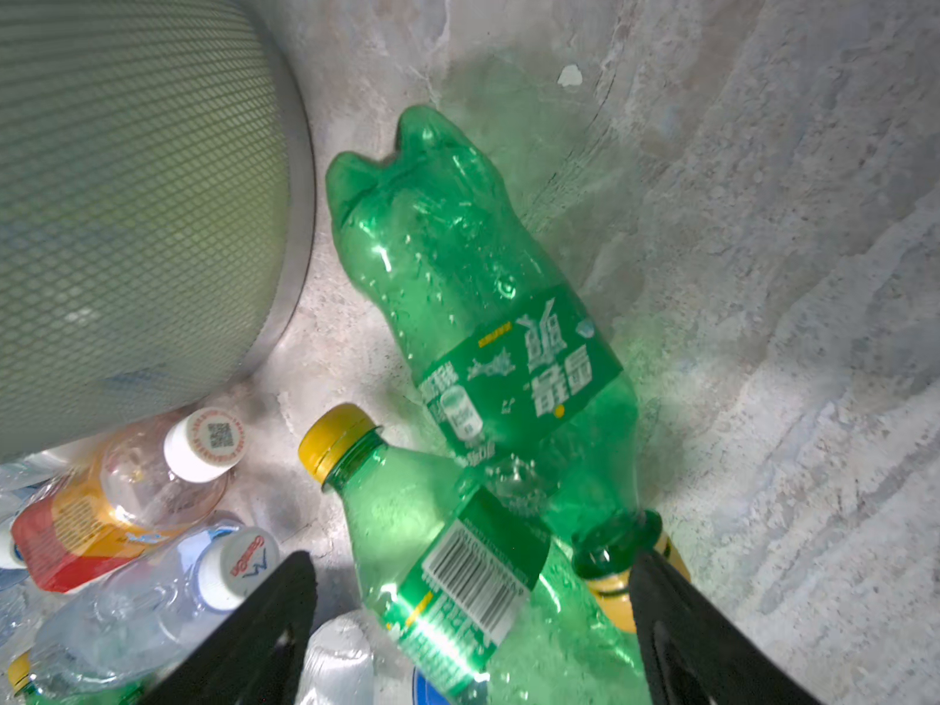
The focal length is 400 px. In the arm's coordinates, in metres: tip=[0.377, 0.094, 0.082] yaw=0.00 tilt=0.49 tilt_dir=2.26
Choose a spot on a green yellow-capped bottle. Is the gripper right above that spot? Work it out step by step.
Green yellow-capped bottle: pixel (441, 550)
Spot straight below the gripper: (500, 506)
Offset right in the image ≈ -0.017 m
Offset up in the image ≈ -0.012 m
Image right, in the arm's axes = (cos(yaw), sin(yaw)) = (cos(0.00), sin(0.00)) = (1.000, 0.000)
Image up, in the arm's axes = (-sin(yaw), cos(yaw)) = (0.000, 1.000)
Move = offset right × image right + offset up × image up = -0.017 × (1.000, 0.000) + (-0.012) × (0.000, 1.000) = (-0.017, -0.012) m
New position = tip + move = (0.377, 0.094) + (-0.017, -0.012) = (0.360, 0.082) m
Length of the move = √((-0.017)² + (-0.012)²) = 0.021 m
Lined up (within 0.02 m)? 0.021 ≥ 0.02, so no
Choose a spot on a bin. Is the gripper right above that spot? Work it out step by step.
Bin: pixel (74, 183)
Spot straight below the gripper: (500, 506)
Offset right in the image ≈ -0.098 m
Offset up in the image ≈ 0.088 m
Image right, in the arm's axes = (cos(yaw), sin(yaw)) = (cos(0.00), sin(0.00)) = (1.000, 0.000)
Image up, in the arm's axes = (-sin(yaw), cos(yaw)) = (0.000, 1.000)
Move = offset right × image right + offset up × image up = -0.098 × (1.000, 0.000) + 0.088 × (0.000, 1.000) = (-0.098, 0.088) m
New position = tip + move = (0.377, 0.094) + (-0.098, 0.088) = (0.279, 0.182) m
Length of the move = √((-0.098)² + 0.088²) = 0.132 m
Lined up (within 0.02 m)? 0.132 ≥ 0.02, so no
